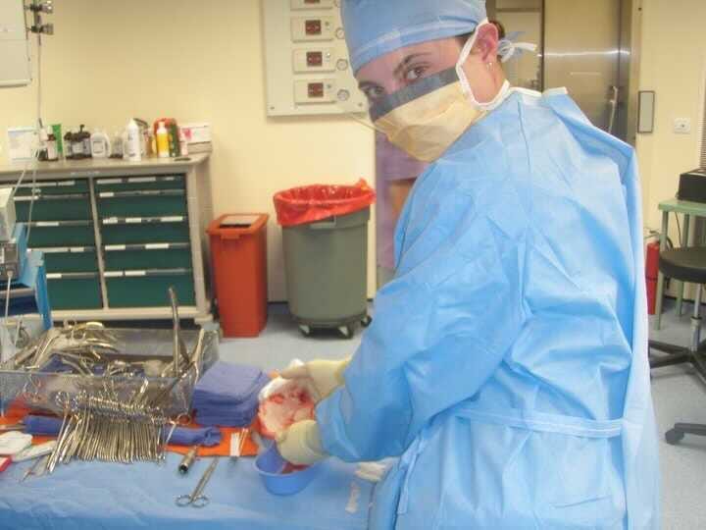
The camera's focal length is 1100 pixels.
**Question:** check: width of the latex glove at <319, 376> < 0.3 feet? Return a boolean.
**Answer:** False

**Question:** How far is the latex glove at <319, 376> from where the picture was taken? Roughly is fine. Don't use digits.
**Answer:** Ten feet.

